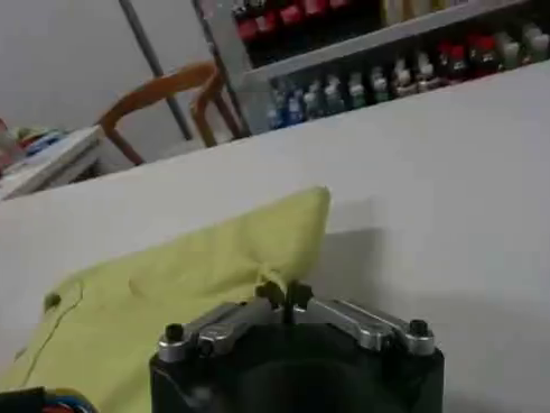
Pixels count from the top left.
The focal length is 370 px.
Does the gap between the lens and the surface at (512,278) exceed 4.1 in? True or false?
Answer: true
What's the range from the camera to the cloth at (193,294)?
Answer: About 10.9 in from the camera.
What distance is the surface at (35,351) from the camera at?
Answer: It's roughly 11.5 in from the lens.
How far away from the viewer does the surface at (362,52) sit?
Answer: The camera is 52.0 in from the surface at (362,52).
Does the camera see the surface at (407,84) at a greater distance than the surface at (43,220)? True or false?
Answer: true
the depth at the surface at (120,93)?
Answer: Around 80.2 in.
